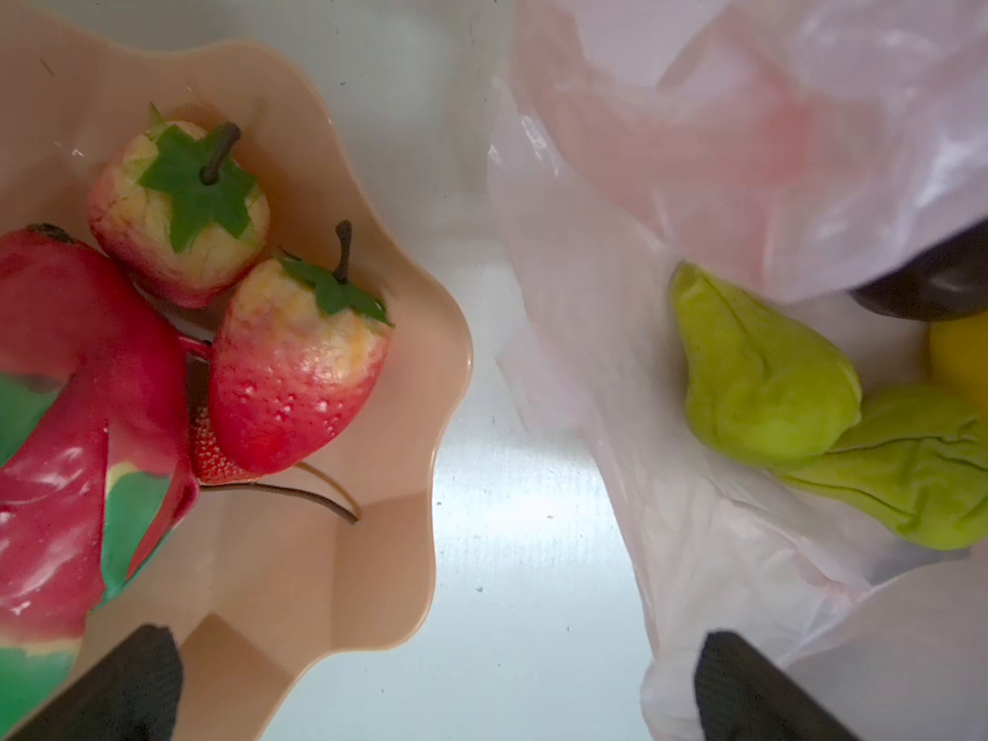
Prompt: From what the wrist cam shows, up or down to be dead-on the pink-and-yellow fruit at (178, 205)?
Response: up

Prompt: Shift the hand to face the dark purple fruit at (964, 275): how much over and up or down?
Response: right 0.209 meters and up 0.020 meters

Prompt: What forward advance puts the fingertips level with the dark purple fruit at (964, 275)?
Response: about 0.141 meters

Prompt: Lateral shift needed to align the end effector with the pink-and-yellow fruit at (178, 205)?
Response: left 0.077 meters

Prompt: Going 0.16 meters along the direction the fingers point: short of the pink-and-yellow fruit at (178, 205) still? Reply YES or NO.
Response: NO

